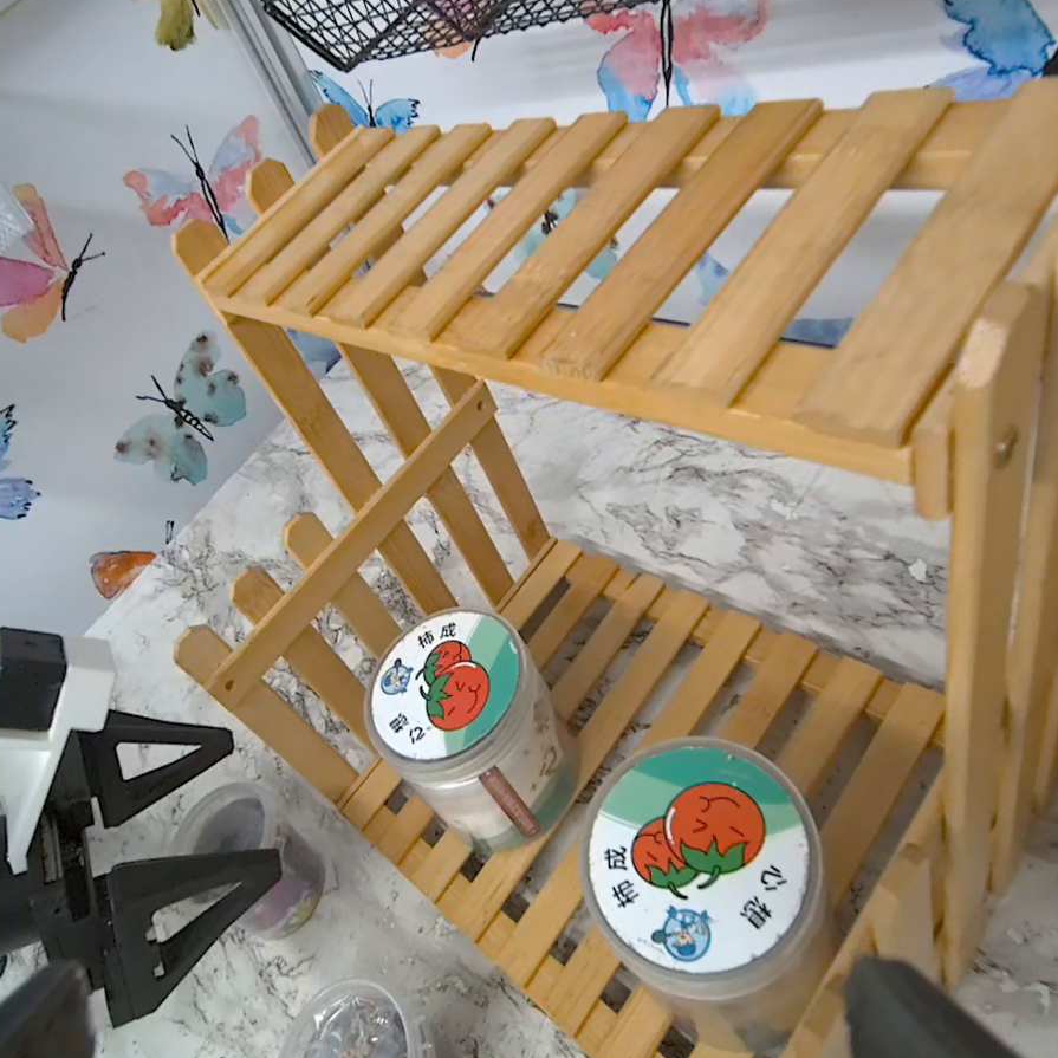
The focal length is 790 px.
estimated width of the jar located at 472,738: 2.9 in
